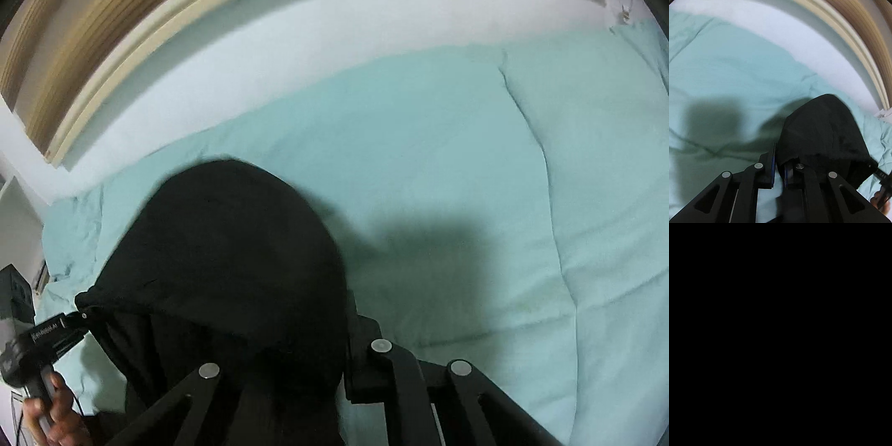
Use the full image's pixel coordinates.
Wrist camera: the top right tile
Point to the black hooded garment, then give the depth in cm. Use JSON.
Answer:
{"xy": [821, 137], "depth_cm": 13.0}

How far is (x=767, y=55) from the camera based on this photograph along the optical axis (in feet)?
0.74

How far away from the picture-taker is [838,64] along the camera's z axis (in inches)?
13.67

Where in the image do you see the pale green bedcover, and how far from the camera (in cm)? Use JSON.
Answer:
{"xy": [717, 72], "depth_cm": 15.4}

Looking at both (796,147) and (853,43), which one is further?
(853,43)

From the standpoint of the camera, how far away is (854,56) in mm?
308

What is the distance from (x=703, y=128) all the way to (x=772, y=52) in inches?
9.10

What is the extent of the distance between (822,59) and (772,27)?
20.9 cm

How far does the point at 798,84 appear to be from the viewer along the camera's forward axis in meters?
0.26

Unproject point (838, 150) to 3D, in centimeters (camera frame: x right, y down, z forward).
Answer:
(9.0, 5.9, 13.6)

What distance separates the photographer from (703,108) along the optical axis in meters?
0.12

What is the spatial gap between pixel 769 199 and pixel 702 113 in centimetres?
15.1

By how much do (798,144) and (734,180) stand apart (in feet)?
0.24

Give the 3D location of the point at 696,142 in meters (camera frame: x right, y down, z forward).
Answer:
(-0.107, 0.038, 0.098)

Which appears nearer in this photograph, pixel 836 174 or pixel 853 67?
pixel 836 174

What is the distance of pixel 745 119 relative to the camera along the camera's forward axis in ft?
0.50

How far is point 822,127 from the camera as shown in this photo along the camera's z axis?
0.470ft

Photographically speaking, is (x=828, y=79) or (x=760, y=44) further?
(x=828, y=79)

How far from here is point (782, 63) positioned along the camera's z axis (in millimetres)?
246
